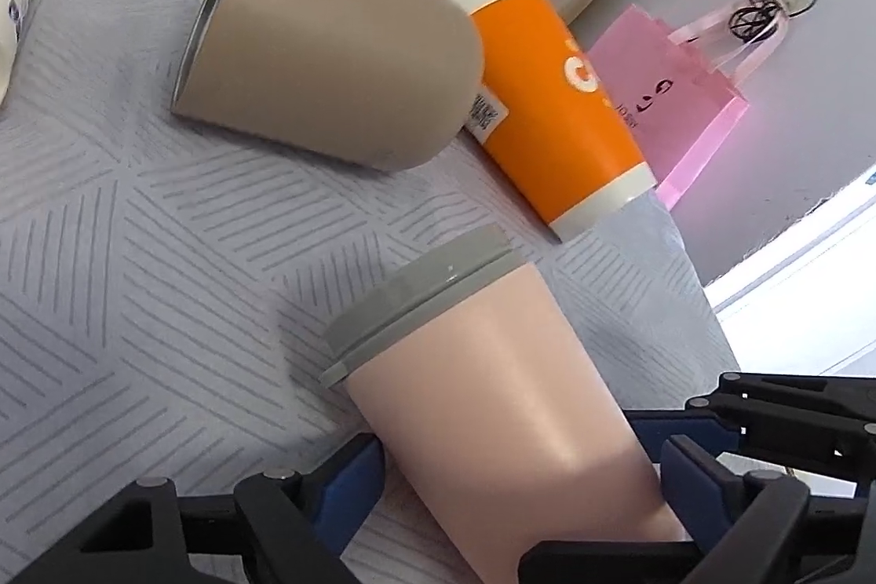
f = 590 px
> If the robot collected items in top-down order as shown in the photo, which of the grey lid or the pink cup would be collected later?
the pink cup
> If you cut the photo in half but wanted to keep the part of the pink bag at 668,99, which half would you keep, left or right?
right
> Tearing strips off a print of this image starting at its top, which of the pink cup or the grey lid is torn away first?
the grey lid
